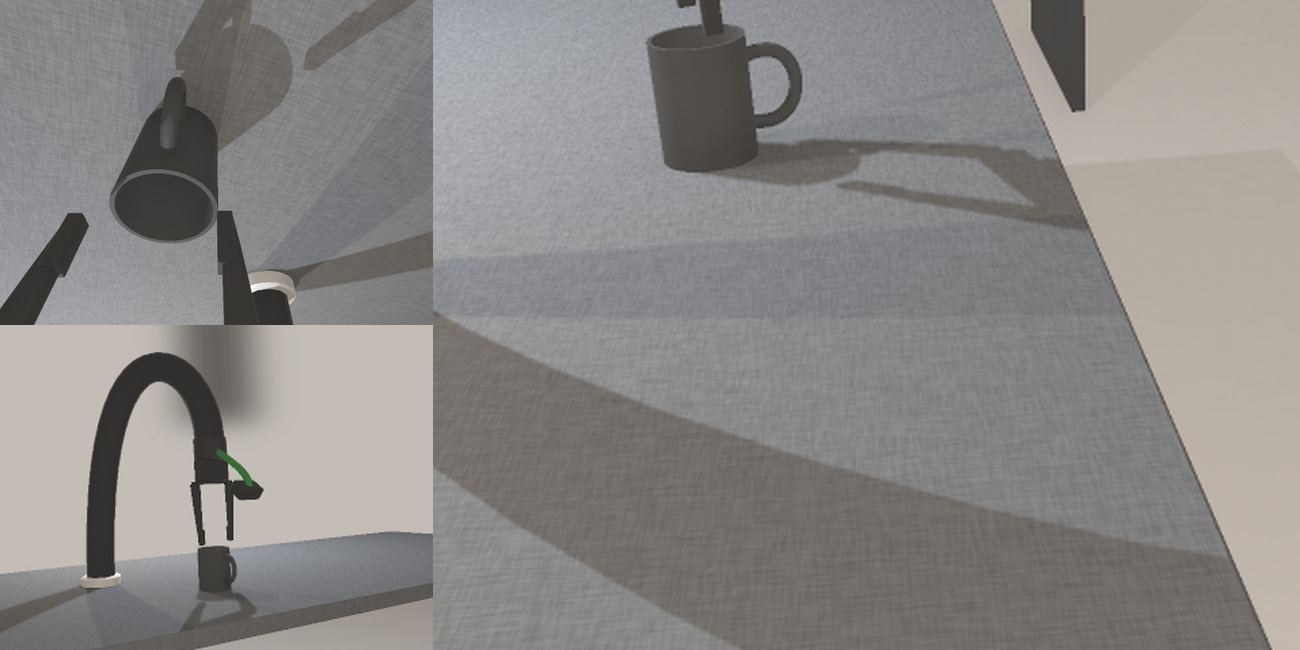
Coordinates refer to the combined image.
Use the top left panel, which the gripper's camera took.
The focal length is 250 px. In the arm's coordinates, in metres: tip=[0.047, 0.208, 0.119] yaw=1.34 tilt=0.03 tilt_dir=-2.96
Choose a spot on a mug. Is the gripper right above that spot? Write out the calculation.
Mug: at (165, 195)
Where the gripper would land: (173, 136)
Offset right in the picture: about -0.005 m
Offset up in the picture: about -0.034 m
Picture right, in the arm's axes = (cos(yaw), sin(yaw)) = (cos(1.34), sin(1.34)) = (0.229, 0.973)
Picture up, in the arm's axes = (-sin(yaw), cos(yaw)) = (-0.973, 0.229)
Move = offset right * picture right + offset up * picture up = -0.005 * (0.229, 0.973) + (-0.034) * (-0.973, 0.229) = (0.032, -0.013) m
Target = tip + move = (0.047, 0.208) + (0.032, -0.013) = (0.079, 0.195) m
Distance to move = sqrt(0.032^2 + (-0.013)^2) = 0.035 m
Lined up (within 0.02 m)? 0.035 >= 0.02, so no
